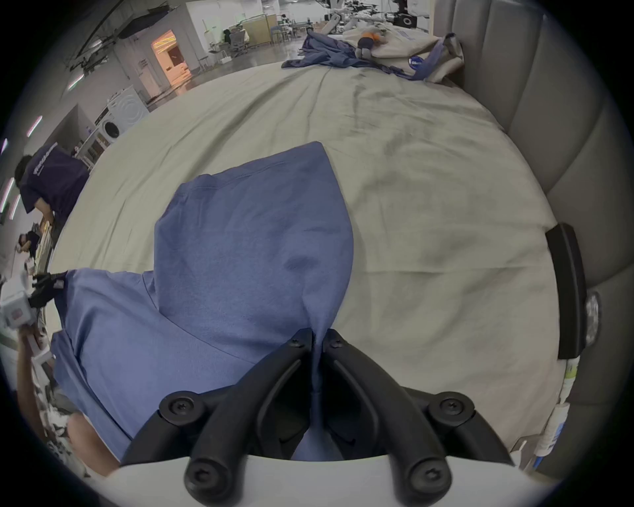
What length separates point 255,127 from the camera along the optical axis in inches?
8.19

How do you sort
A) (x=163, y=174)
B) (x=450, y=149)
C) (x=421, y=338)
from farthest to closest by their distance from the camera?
(x=163, y=174) > (x=450, y=149) > (x=421, y=338)

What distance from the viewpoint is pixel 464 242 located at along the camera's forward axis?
4.82 inches

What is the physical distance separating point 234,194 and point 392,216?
137 millimetres

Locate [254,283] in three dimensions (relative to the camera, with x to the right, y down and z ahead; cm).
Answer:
(-4.3, 2.0, 12.5)

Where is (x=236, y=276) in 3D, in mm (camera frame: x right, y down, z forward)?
(-58, 17, 129)

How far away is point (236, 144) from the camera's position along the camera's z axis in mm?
197

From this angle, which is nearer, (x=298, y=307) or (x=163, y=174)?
(x=298, y=307)

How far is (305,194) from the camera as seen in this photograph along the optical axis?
14.6cm

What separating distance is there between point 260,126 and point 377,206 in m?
0.193

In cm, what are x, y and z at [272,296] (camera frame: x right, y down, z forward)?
(-2.9, 2.8, 11.9)

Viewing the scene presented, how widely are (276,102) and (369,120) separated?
0.162 metres

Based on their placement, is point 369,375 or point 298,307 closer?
point 369,375

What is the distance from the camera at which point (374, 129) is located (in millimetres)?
182

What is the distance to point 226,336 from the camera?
0.112 meters

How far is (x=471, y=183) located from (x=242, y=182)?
0.755 feet

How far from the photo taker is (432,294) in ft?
0.369

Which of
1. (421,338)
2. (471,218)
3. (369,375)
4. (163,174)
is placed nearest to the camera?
(369,375)

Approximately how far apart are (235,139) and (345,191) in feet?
0.567

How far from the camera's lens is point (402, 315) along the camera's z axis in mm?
111

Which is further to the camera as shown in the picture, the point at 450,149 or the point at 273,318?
the point at 450,149

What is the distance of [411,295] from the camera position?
0.375ft

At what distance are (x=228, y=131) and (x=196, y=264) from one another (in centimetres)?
20.4
